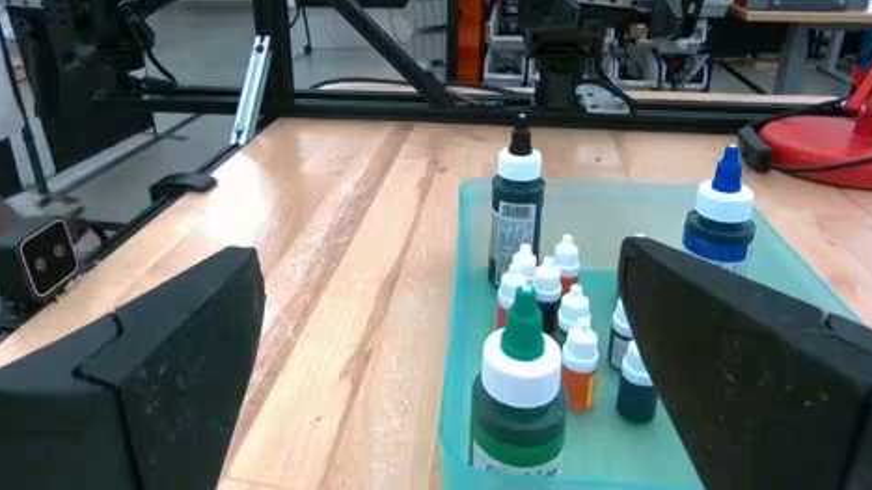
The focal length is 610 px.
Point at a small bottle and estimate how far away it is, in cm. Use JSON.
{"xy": [580, 351], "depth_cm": 29.6}
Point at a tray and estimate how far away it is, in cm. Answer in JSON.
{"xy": [621, 455], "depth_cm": 28.2}
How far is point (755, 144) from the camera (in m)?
0.596
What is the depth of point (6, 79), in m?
2.296
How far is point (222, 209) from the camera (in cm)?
54.6
